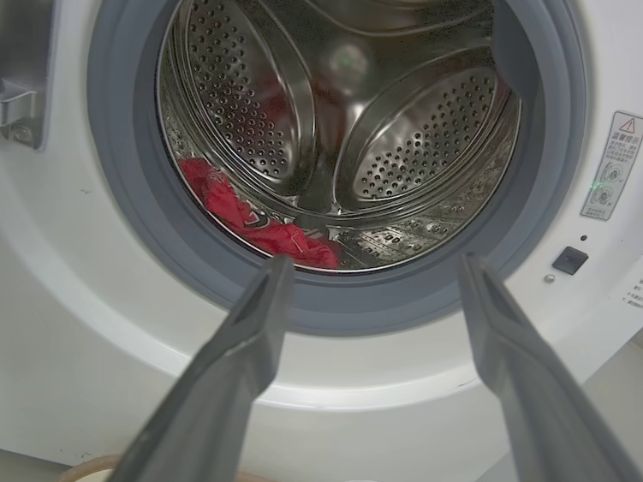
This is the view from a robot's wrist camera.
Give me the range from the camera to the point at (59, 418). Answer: 45.6 centimetres.
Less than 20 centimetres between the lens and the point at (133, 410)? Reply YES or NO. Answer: NO.
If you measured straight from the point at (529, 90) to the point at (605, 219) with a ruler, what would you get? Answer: 12.2 centimetres.
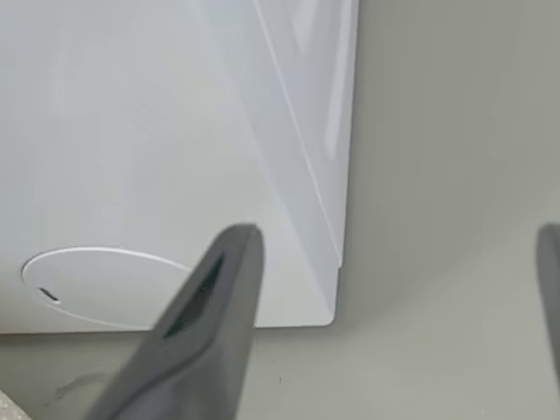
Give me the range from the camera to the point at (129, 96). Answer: 28.7 centimetres.
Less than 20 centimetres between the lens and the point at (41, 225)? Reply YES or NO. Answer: NO.
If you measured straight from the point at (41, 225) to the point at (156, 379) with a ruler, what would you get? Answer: 31.2 centimetres.
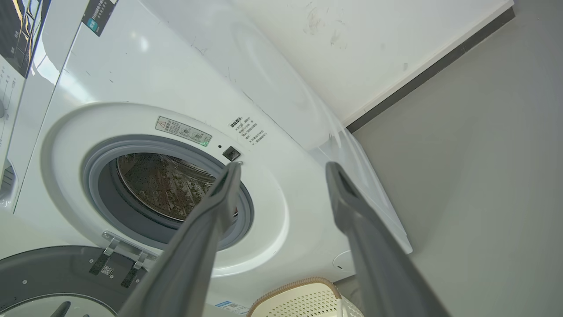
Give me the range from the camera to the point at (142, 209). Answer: 55.6 centimetres.
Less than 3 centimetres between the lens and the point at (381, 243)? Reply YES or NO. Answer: NO.
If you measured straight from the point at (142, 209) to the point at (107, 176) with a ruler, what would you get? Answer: 13.7 centimetres.
